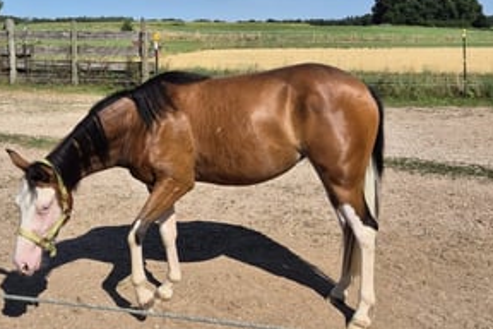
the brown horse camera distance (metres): 4.33
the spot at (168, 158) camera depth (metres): 4.32
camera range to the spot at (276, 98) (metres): 4.29
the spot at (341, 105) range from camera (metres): 4.20
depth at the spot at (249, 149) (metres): 4.29
